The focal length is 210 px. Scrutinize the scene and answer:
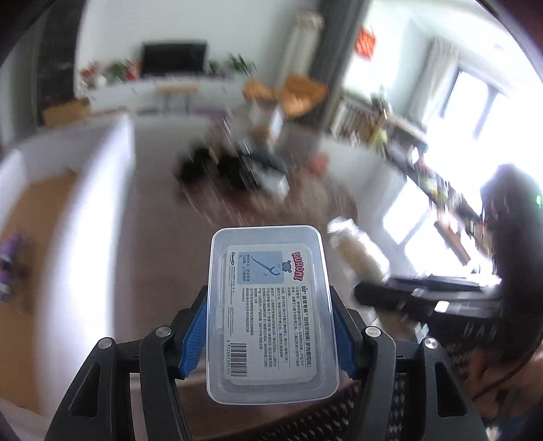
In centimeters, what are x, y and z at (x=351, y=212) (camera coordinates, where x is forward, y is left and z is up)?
(42.7, -17.1, 1.9)

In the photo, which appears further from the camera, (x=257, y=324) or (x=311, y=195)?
(x=311, y=195)

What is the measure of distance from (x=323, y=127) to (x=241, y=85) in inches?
48.11

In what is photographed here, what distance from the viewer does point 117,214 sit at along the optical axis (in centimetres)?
26.5

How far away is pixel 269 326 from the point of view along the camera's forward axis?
8.8 centimetres

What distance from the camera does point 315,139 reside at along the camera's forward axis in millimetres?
729

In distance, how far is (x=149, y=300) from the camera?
0.638ft

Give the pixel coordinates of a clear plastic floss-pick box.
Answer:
(271, 313)

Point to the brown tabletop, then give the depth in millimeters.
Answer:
(161,258), 238 millimeters

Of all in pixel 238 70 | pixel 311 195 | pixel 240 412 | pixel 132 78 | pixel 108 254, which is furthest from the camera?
pixel 238 70

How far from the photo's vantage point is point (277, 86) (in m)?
2.618

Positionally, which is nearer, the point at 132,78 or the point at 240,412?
the point at 240,412

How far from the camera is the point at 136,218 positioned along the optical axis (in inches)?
10.65

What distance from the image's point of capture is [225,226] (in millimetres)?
306

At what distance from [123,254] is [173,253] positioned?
0.070 metres

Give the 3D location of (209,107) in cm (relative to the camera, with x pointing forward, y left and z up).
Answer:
(237.0, 79.1, 146.6)

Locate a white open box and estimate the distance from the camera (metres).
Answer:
(86, 211), 0.160 metres

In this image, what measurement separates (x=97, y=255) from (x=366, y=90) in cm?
318.6

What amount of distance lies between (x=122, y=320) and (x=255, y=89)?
2.312 m

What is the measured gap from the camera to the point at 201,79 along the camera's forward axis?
6.863 ft
